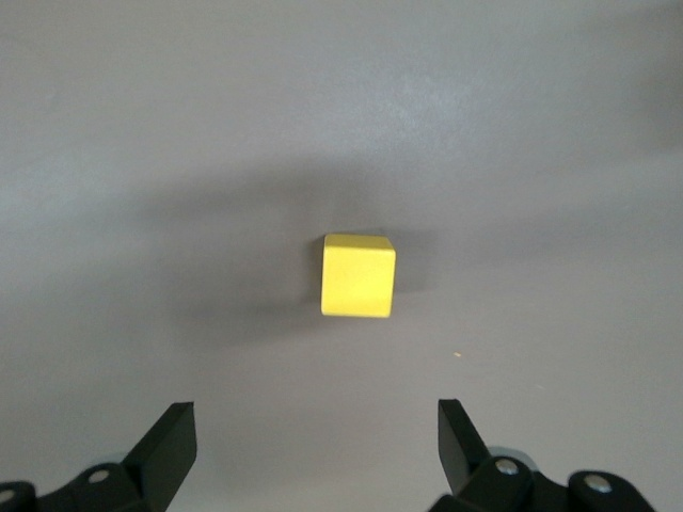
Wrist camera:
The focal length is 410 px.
The estimated depth of the block near <359, 275> from the camera is 285mm.
Relative to the camera, pixel <106, 449> sits at a depth of 376mm.
The z-distance from the camera to pixel <249, 367> is 356mm.
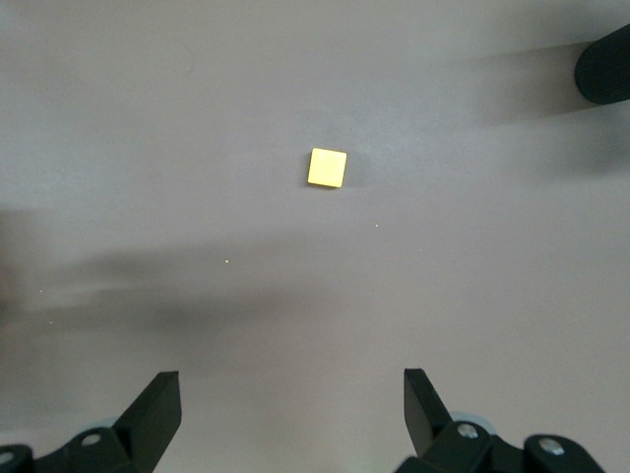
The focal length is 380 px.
The estimated depth of the yellow block near <327, 168> from the camera is 539mm.
Relative to the camera, pixel <414, 347> sits at a depth of 632mm.
The z-distance from the camera to pixel <176, 139> is 585mm.
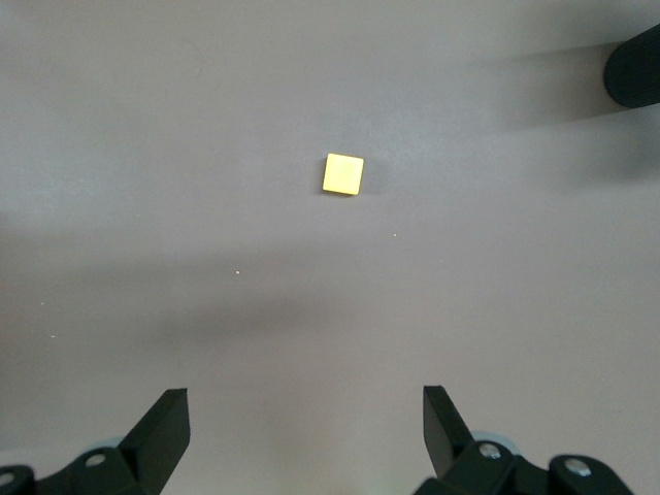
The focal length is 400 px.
The estimated depth of the block near <343, 173> from the camera is 537mm.
Relative to the camera, pixel <335, 59> sits at a depth of 564mm.
The z-distance from the camera to pixel <27, 230> is 603mm.
